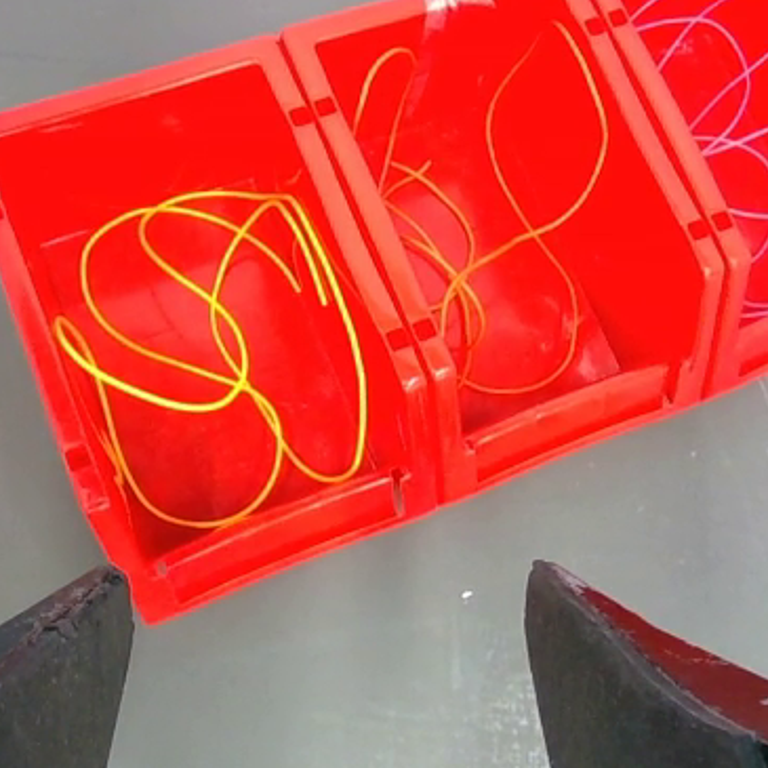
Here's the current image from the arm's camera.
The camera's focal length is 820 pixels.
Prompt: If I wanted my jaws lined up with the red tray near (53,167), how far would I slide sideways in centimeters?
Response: Left by 10.1 centimetres.

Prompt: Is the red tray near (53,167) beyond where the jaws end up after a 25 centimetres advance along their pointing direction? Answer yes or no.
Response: No.

